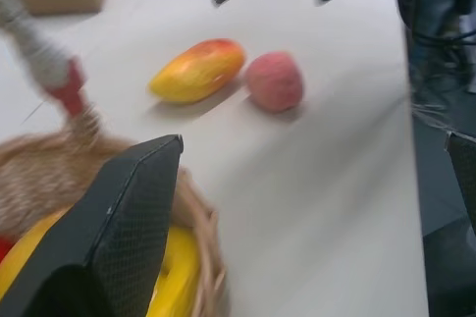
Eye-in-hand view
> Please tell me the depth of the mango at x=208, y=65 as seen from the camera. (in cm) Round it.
roughly 40 cm
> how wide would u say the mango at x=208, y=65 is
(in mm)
roughly 50 mm
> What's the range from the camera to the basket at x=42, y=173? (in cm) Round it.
roughly 25 cm
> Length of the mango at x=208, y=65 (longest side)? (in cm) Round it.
roughly 10 cm
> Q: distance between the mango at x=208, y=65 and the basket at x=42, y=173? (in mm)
roughly 196 mm
